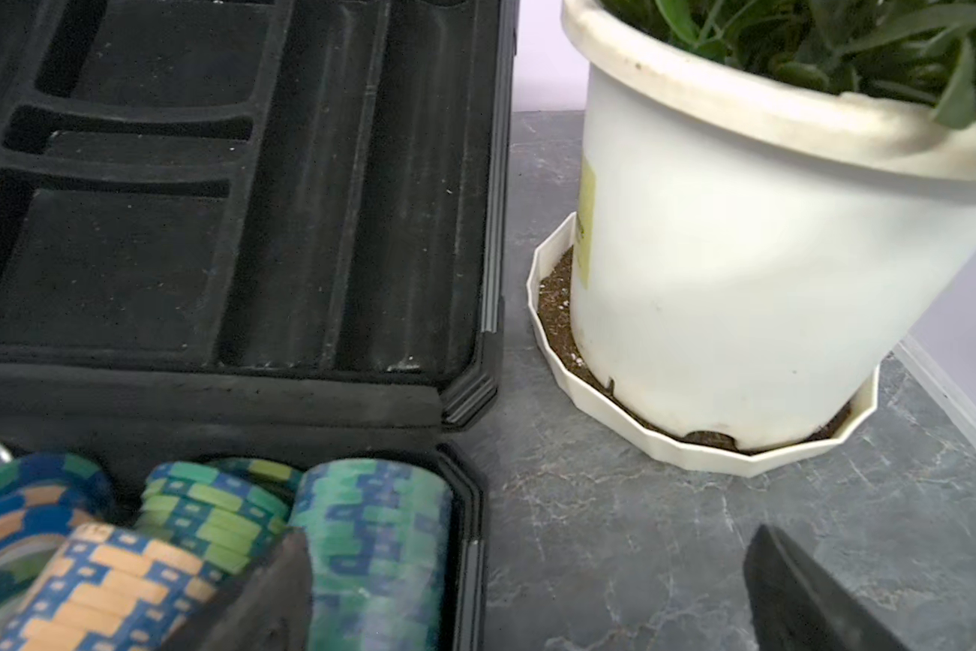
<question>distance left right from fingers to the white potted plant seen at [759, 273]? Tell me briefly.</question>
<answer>About 7 cm to the right, I think.</answer>
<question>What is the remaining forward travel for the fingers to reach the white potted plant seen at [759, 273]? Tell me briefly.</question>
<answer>Roughly 6 cm.</answer>
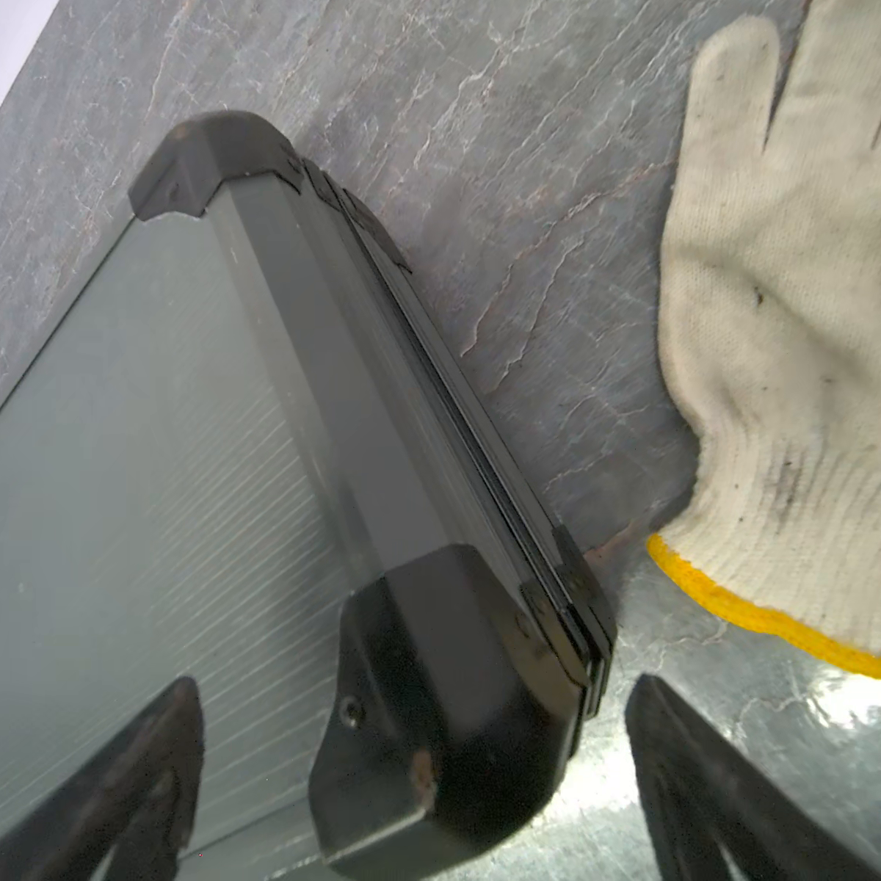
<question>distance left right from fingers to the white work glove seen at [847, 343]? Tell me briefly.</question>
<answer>About 13 cm to the right, I think.</answer>
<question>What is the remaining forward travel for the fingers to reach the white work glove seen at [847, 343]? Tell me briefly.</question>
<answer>Roughly 8 cm.</answer>
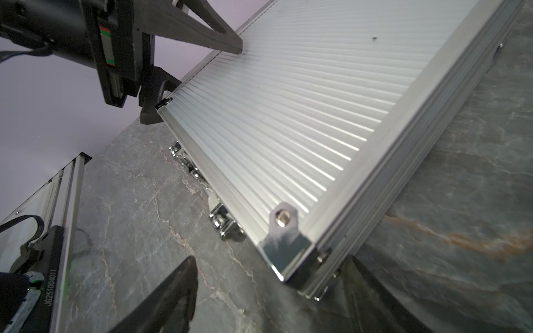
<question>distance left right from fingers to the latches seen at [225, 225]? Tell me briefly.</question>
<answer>About 3 cm to the left, I think.</answer>
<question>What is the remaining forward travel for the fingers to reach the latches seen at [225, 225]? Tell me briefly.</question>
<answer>Roughly 5 cm.</answer>
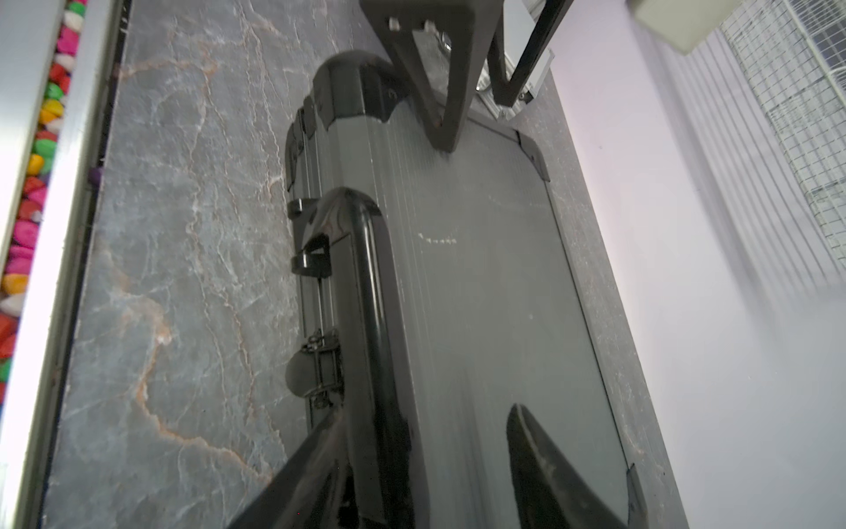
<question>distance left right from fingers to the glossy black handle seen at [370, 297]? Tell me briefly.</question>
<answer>About 2 cm to the left, I think.</answer>
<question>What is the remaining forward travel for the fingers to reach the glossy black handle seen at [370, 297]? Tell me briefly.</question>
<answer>Roughly 3 cm.</answer>
